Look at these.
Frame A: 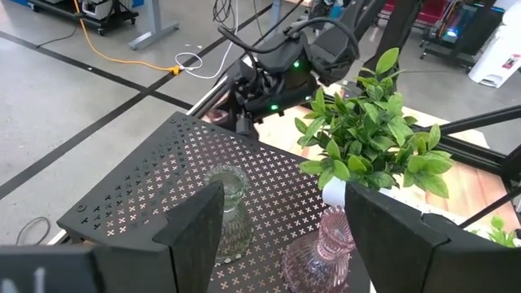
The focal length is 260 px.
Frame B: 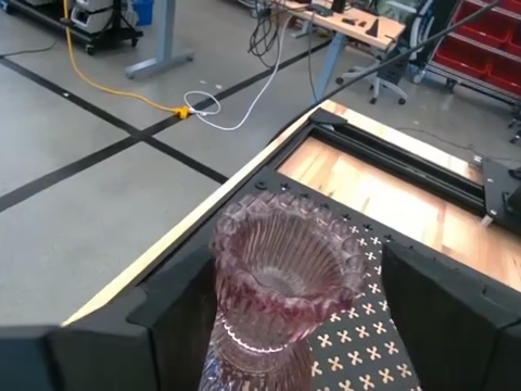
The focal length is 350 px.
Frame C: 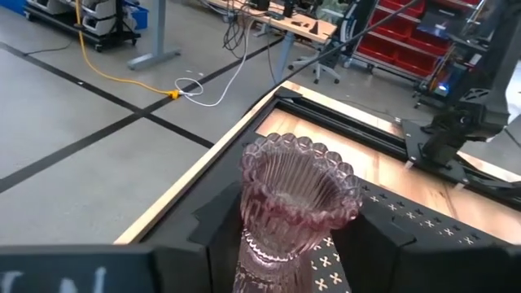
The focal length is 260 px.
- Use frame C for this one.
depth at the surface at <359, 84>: 3.72 m
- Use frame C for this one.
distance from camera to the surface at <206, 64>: 2.86 m
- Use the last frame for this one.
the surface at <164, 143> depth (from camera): 1.70 m
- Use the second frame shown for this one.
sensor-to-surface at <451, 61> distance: 3.91 m
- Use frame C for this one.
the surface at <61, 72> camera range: 2.02 m
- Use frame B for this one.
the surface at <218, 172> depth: 1.90 m
